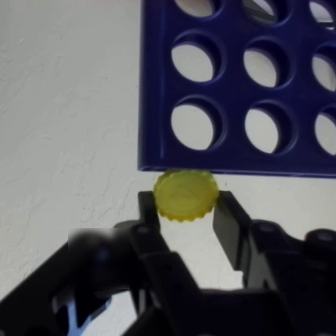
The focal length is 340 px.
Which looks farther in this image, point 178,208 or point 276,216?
point 276,216

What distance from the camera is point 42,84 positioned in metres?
0.275

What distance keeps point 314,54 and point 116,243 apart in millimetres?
133

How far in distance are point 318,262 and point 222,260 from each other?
351 mm

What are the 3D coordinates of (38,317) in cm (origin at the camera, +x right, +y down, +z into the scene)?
(-3.2, 3.7, 8.1)

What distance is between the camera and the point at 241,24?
0.169 meters

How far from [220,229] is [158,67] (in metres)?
0.079

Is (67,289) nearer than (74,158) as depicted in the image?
Yes

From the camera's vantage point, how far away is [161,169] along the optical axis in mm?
155

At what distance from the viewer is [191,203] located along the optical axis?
0.545 ft

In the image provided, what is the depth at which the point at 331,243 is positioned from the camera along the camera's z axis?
0.122 meters

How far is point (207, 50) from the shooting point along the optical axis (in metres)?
0.172

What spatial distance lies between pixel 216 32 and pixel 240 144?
0.177 feet

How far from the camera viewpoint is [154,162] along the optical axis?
0.489 ft

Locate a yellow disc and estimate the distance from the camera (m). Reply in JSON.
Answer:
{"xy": [185, 199], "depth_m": 0.165}

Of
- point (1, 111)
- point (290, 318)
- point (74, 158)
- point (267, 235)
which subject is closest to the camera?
point (290, 318)

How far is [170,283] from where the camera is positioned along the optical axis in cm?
9.0

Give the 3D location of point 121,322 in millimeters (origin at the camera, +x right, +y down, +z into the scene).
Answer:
(-45, 147, 322)
